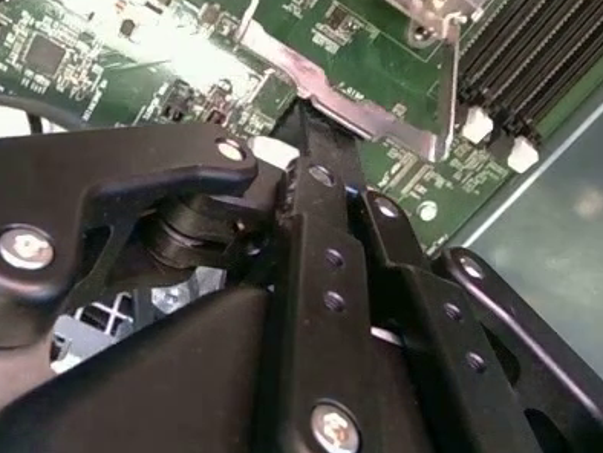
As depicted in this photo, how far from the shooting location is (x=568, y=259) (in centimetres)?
19.0

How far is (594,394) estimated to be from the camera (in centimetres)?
10.1

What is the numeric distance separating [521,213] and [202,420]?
177 millimetres

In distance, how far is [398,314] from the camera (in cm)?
9.9

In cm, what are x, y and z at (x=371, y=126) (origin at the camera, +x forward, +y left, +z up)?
(15.9, -1.8, 2.6)

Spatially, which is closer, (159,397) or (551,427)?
(159,397)

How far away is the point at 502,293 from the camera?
119 mm

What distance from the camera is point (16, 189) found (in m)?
0.075

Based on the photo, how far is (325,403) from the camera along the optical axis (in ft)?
0.220

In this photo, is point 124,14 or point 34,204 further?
point 124,14

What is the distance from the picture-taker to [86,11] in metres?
0.185

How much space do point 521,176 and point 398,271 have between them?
13.8 cm

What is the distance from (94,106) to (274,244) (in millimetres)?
131

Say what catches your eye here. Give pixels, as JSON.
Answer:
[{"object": "cpu cover", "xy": [340, 101]}]

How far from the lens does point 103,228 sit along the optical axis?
9.2 centimetres

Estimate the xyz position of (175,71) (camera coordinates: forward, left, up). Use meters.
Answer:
(0.198, 0.042, 0.052)

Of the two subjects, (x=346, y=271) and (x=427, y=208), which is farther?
(x=427, y=208)

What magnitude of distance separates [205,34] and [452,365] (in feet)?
0.471
